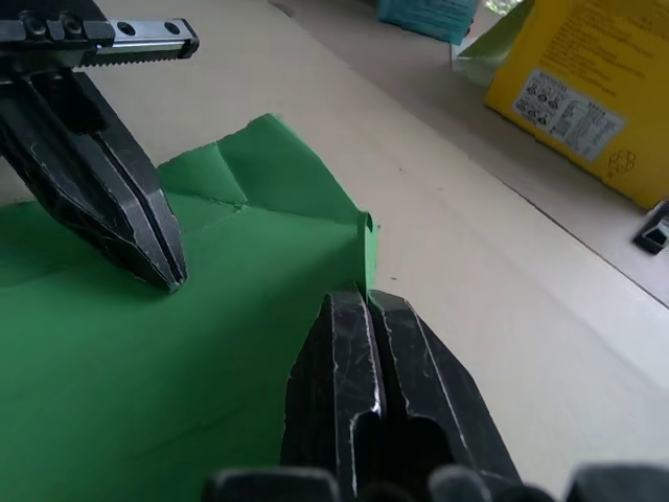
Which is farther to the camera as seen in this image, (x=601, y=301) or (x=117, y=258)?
(x=601, y=301)

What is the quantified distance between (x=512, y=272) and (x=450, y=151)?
0.09 meters

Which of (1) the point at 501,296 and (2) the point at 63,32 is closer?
(2) the point at 63,32

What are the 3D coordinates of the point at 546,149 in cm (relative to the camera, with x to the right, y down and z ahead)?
(13.9, -6.5, 26.8)

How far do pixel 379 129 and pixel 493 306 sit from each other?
12.2 centimetres

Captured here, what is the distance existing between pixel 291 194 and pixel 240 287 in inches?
1.59

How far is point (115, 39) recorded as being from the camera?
12.4 cm

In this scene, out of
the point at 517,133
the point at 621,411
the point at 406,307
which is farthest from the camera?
the point at 517,133

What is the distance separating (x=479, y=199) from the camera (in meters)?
0.21

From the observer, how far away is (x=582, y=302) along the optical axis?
6.85 inches

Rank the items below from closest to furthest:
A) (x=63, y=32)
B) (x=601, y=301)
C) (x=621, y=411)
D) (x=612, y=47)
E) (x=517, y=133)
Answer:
(x=63, y=32), (x=621, y=411), (x=601, y=301), (x=612, y=47), (x=517, y=133)

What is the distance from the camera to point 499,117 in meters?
0.28

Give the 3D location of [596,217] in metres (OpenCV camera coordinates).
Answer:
(0.146, -0.017, 0.227)

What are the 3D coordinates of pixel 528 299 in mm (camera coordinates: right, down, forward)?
(78, 21, 165)

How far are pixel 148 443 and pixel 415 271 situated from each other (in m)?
0.10

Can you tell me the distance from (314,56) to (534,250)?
192mm

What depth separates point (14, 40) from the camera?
0.342ft

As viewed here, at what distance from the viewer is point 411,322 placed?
0.250ft

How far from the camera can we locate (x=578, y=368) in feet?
0.48

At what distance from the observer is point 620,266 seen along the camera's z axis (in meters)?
0.20

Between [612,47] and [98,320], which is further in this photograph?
[612,47]

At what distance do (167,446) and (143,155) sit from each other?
8.8cm

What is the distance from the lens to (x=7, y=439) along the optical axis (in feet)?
0.31
